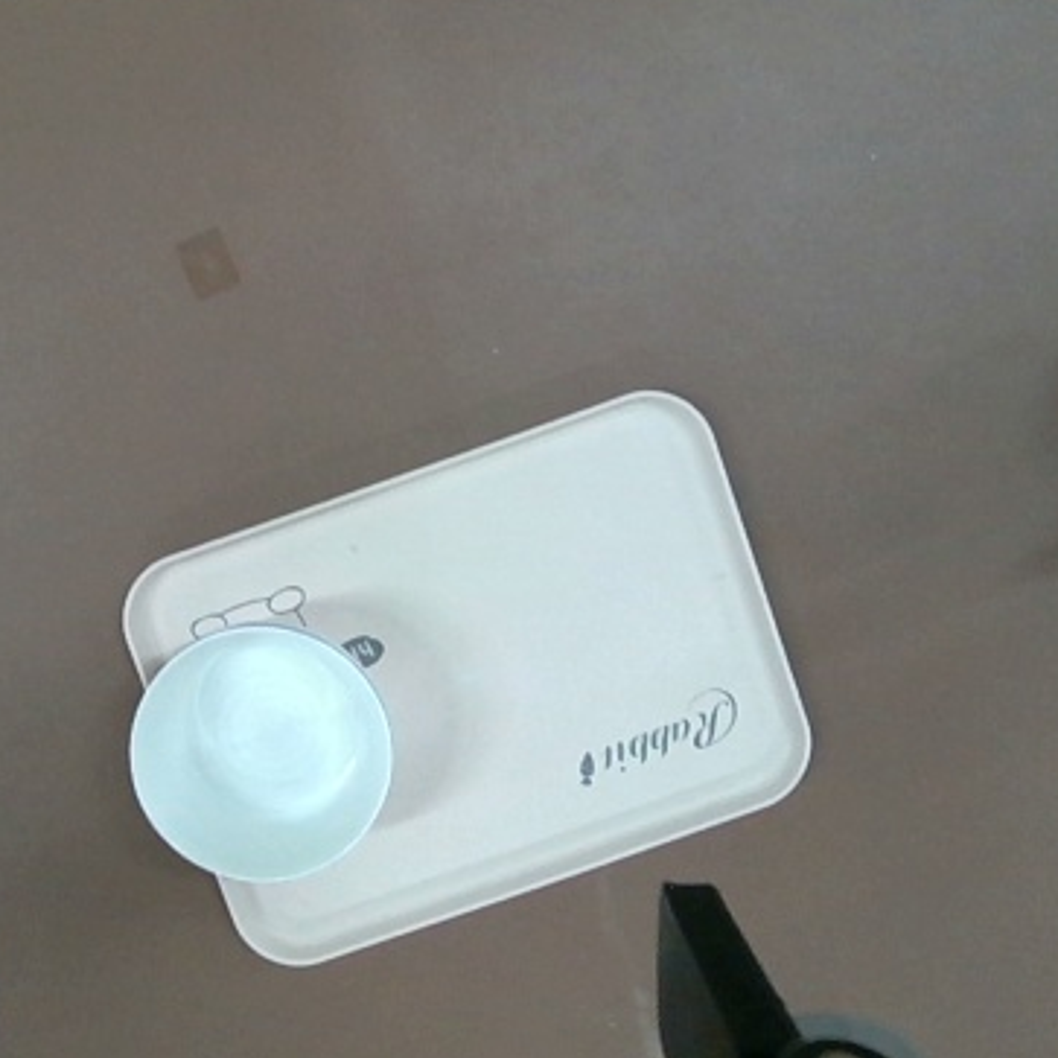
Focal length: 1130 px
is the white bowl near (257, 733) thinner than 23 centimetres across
yes
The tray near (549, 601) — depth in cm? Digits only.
56.3
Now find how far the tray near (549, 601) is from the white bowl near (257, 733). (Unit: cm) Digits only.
15.7
